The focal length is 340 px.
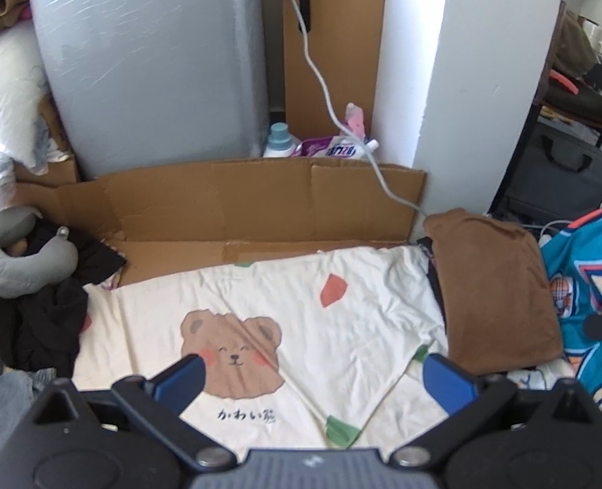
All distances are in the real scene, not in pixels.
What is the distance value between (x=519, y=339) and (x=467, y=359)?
0.121m

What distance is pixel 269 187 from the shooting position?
0.725 m

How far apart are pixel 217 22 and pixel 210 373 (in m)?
0.658

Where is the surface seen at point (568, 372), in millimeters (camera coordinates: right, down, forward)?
(593, 269, 532)

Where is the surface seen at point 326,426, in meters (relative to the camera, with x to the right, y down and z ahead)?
(0.041, 0.313, 0.520)

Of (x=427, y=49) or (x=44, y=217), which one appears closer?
(x=427, y=49)

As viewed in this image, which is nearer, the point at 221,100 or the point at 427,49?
the point at 427,49

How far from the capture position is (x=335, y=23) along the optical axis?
70.4 cm

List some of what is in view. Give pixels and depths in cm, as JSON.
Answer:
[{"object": "cream sheet", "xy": [362, 326], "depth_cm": 65.2}, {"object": "teal patterned garment", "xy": [592, 370], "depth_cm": 45.9}]

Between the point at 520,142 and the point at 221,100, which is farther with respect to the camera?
the point at 520,142

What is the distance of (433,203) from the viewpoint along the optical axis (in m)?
0.729

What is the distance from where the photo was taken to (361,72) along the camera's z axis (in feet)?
2.698

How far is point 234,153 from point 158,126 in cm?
18.4

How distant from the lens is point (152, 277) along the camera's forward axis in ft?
2.523

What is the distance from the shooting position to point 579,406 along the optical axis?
0.061 m

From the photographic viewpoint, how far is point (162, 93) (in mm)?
594

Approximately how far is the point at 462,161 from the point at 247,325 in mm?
566

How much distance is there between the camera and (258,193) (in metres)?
0.735
